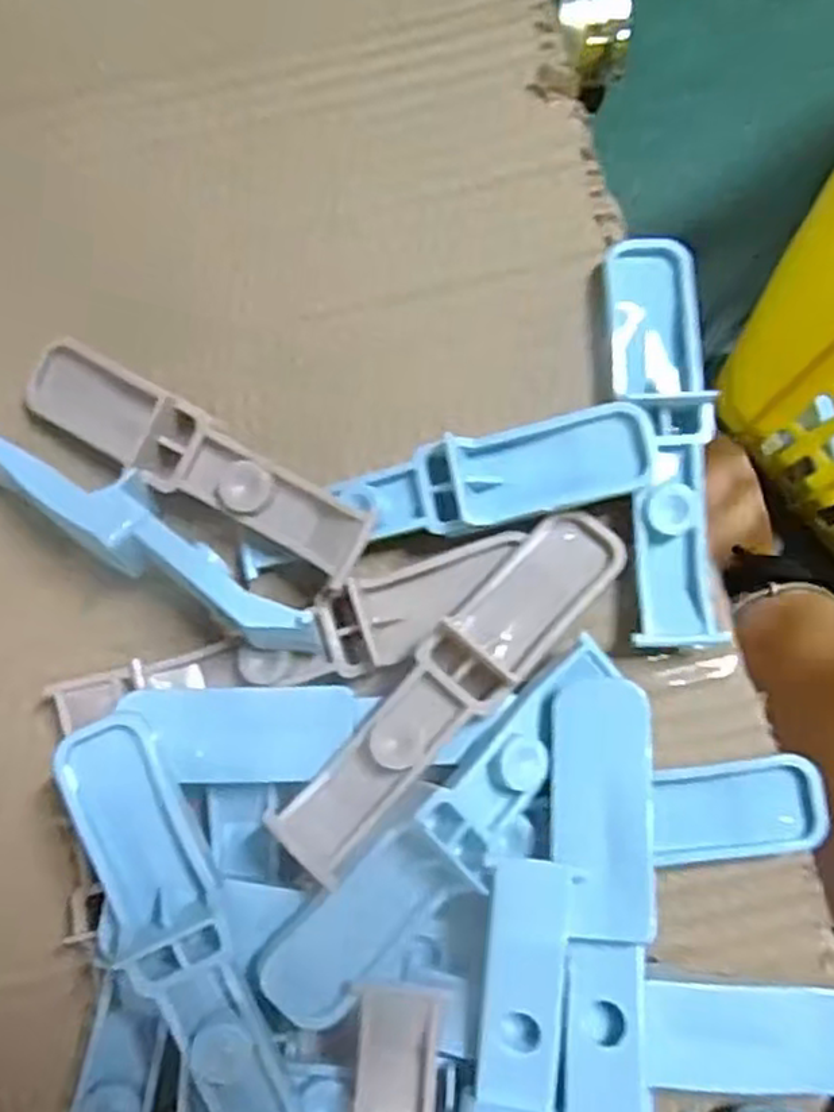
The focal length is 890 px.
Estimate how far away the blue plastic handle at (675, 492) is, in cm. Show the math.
Opposite edges: (649, 239), (685, 648)
Real size ≈ 9.7 cm
Size in the image = √((685 − 649)² + (648 − 239)²) = 411 px
Depth = focal length × real size ÷ size in the image = 890 × 9.7 ÷ 411 = 21.0 cm
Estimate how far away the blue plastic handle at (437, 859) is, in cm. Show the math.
Opposite edges: (617, 674), (280, 1013)
Real size ≈ 10.2 cm
Size in the image = √((617 − 280)² + (1013 − 674)²) = 478 px
Depth = focal length × real size ÷ size in the image = 890 × 10.2 ÷ 478 = 19.0 cm
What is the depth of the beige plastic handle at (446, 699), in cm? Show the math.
Opposite edges: (602, 524), (292, 853)
Real size ≈ 10.0 cm
Size in the image = √((602 − 292)² + (853 − 524)²) = 452 px
Depth = focal length × real size ÷ size in the image = 890 × 10.0 ÷ 452 = 19.7 cm
